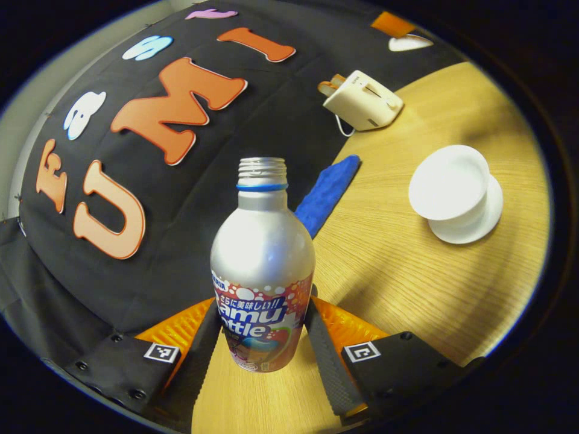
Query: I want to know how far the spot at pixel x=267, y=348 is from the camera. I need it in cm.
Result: It's 9.9 centimetres away.
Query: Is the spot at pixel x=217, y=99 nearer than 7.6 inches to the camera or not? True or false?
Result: false
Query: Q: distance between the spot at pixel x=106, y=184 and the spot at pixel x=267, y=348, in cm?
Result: My estimate is 62.1 centimetres.
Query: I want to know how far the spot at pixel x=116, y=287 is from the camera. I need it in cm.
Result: 41.3 centimetres.
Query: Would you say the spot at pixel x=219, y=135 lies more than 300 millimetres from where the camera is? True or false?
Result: true
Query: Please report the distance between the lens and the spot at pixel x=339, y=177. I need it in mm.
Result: Estimated at 413 millimetres.
